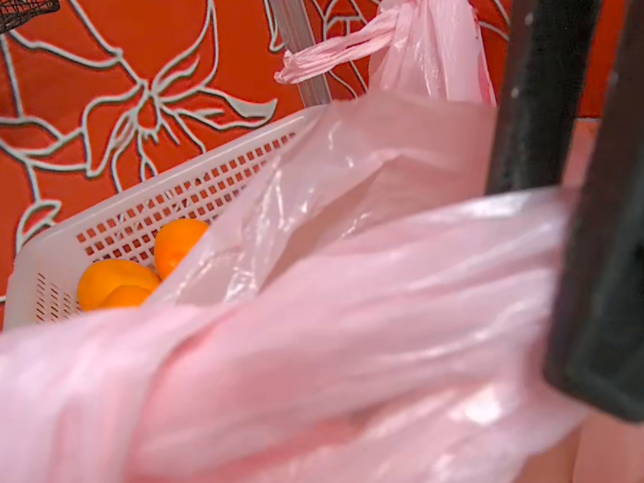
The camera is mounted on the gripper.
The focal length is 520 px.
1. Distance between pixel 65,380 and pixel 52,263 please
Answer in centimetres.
approx 54.0 cm
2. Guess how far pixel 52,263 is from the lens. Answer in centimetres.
The depth is 55.7 cm.
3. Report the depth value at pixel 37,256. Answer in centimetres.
Pixel 37,256 sits about 54.9 cm away.
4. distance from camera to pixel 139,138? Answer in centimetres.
It's roughly 71.1 cm from the lens.
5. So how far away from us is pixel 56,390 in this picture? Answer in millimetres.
I'd say 67 mm.
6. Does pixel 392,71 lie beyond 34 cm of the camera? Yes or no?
Yes
